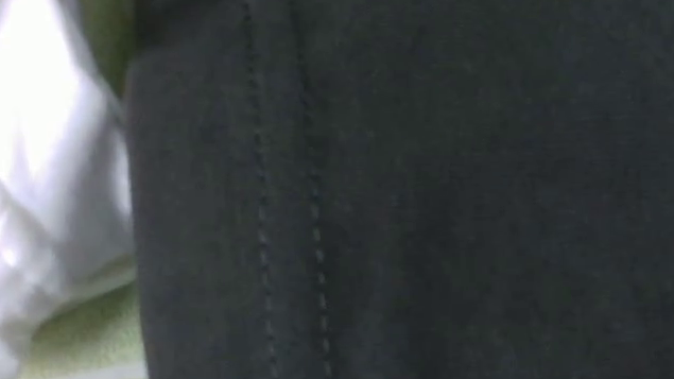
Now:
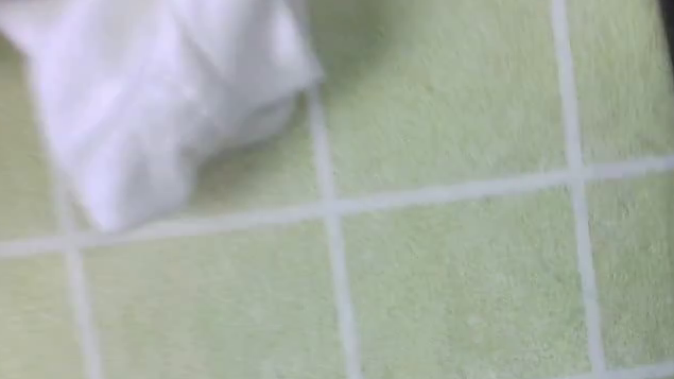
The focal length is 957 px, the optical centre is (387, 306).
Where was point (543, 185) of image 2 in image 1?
hidden
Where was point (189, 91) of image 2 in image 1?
[11, 256]
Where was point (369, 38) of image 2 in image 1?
hidden
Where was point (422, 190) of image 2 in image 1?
hidden
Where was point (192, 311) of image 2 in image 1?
out of view
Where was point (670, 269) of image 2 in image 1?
out of view
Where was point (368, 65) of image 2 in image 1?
hidden
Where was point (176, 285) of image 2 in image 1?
out of view
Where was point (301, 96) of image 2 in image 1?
hidden
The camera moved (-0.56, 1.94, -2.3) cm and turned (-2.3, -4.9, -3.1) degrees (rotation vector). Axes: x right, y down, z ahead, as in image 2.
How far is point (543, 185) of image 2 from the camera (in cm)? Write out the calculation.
Match in image 1: hidden, so can't triangulate
Depth by eye ≈ 17.9 cm
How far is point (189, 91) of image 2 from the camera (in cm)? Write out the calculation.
Match in image 1: (11, 256)
Lens distortion: small
With the camera's turn undone = (11, 256) rotated by (2.3, 4.9, 3.1) degrees = (106, 202)
Shift in y = 202 − 91 = 111 px
Pixels from centre = 202 − 306 = -104 px
Depth = (focal length × move down − pixels from centre × move ahead) / shift = (957 × 1.94 − (-104) × (-2.3)) / 111 = (1856.58 − 239.2) / 111 = 1617.38 / 111 = 14.6 cm
